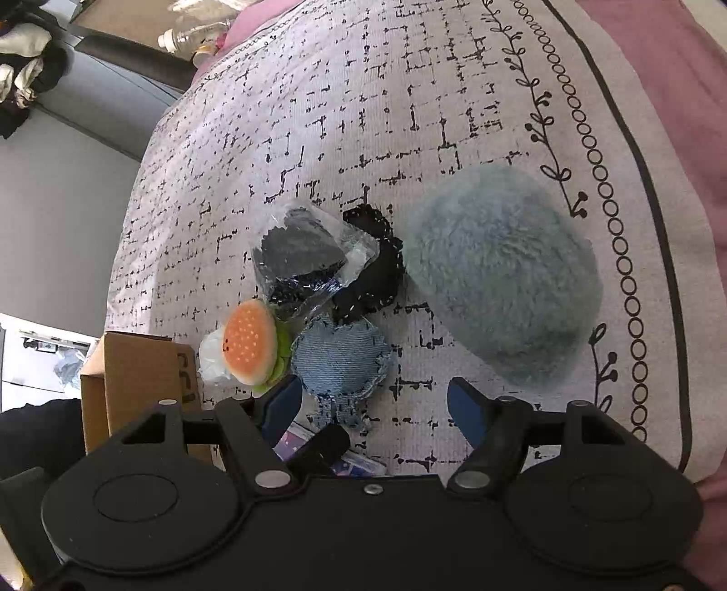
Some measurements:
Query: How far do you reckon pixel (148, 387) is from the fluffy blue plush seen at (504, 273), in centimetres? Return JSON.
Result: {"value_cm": 27.8}
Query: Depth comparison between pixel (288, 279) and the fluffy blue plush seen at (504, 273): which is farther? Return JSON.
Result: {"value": "pixel (288, 279)"}
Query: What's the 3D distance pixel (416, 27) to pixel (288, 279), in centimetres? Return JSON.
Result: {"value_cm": 26.2}
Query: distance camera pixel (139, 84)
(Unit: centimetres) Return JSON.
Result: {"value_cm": 89.2}
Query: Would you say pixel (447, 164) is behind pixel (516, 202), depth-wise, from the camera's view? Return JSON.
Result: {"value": true}
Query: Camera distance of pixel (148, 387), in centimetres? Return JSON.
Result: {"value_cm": 23.3}
